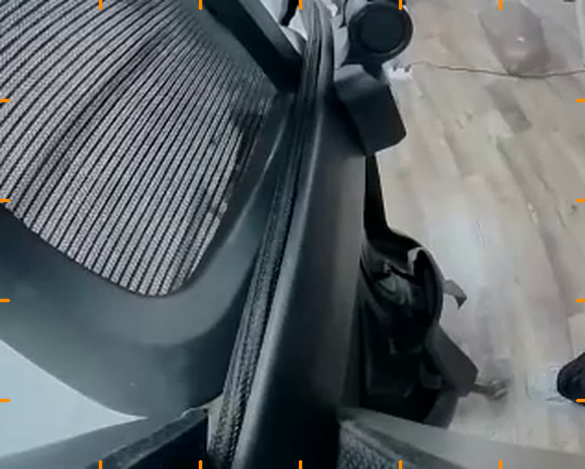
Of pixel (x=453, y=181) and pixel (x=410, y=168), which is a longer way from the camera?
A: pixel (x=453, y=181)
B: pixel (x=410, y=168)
B
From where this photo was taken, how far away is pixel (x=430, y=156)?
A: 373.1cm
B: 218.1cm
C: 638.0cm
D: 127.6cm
D
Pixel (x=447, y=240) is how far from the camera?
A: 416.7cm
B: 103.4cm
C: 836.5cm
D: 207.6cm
B
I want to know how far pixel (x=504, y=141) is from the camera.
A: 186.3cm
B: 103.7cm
B
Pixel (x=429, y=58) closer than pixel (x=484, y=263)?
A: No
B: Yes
A
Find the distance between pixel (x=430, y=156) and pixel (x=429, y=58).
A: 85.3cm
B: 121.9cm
A
